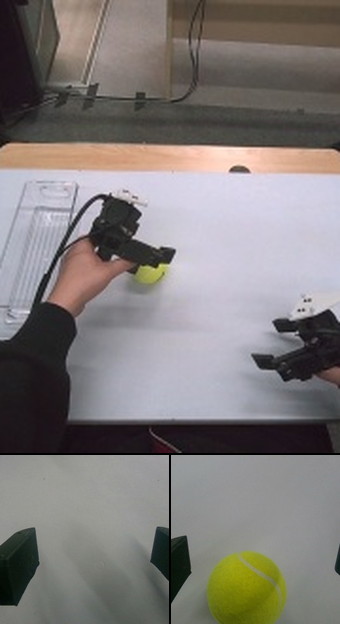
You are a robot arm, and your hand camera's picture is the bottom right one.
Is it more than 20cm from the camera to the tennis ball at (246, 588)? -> no
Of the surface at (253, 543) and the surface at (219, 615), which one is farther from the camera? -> the surface at (253, 543)
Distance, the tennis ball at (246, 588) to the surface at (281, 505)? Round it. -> 16cm
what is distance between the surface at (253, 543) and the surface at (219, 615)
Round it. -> 10cm
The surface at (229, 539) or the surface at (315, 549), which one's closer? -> the surface at (229, 539)
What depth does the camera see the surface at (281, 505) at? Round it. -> 23cm
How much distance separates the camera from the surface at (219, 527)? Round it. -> 19cm
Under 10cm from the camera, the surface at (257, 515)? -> no
